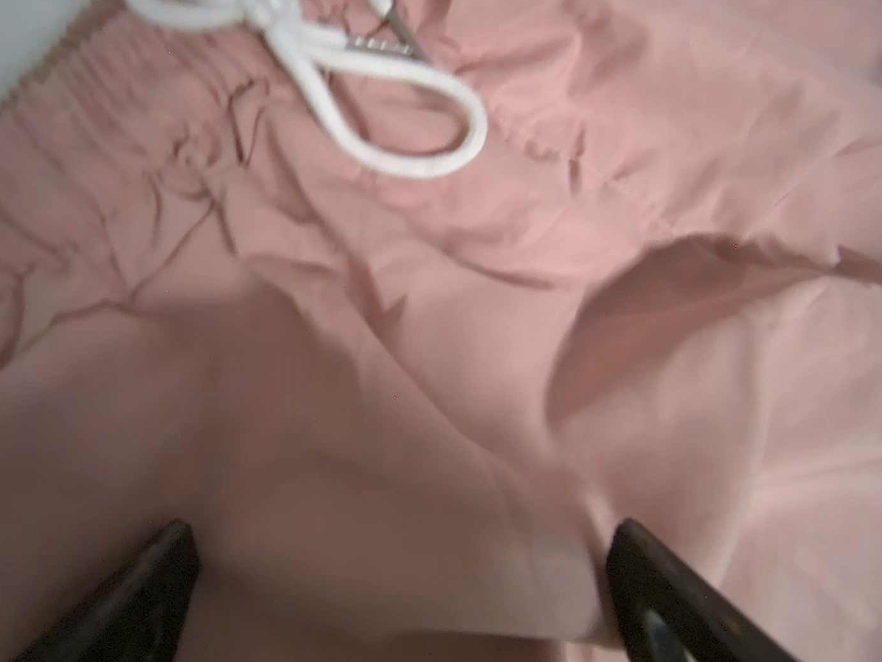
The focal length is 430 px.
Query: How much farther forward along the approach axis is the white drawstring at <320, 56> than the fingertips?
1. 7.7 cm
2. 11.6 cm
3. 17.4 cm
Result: 1. 7.7 cm
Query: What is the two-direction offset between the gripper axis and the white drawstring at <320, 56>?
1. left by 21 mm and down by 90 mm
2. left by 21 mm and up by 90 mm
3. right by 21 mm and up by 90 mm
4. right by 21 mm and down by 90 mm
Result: 2. left by 21 mm and up by 90 mm
